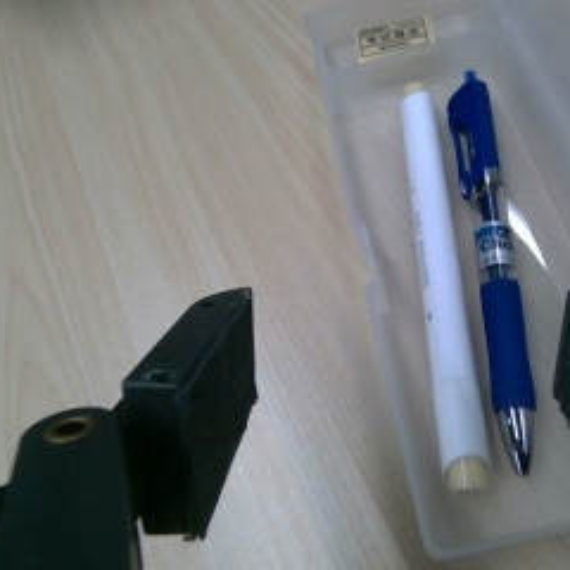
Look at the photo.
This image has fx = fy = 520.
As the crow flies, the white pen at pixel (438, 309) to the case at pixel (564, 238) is 0.052 m.
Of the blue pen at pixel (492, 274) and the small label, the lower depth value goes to the blue pen.
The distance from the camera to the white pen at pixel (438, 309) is 0.154 m.
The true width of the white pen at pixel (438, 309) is 0.012 m.
